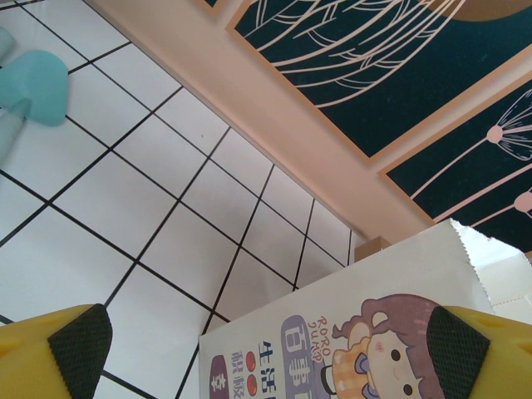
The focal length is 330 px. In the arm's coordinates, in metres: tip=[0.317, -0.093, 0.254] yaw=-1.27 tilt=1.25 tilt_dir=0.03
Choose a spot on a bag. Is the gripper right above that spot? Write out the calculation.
Bag: at (374, 332)
Where the gripper would land: below the picture
Offset right in the picture ≈ 0.107 m
Offset up in the picture ≈ 0.028 m
Picture right, in the arm's axes = (cos(yaw), sin(yaw)) = (cos(-1.27), sin(-1.27)) = (0.296, -0.955)
Picture up, in the arm's axes = (-sin(yaw), cos(yaw)) = (0.955, 0.296)
Move = offset right × picture right + offset up × picture up = 0.107 × (0.296, -0.955) + 0.028 × (0.955, 0.296) = (0.058, -0.094) m
Goal = tip + move = (0.317, -0.093) + (0.058, -0.094) = (0.375, -0.187) m
Length of the move = √(0.058² + (-0.094)²) = 0.110 m
Lined up (within 0.02 m)? 0.110 ≥ 0.02, so no
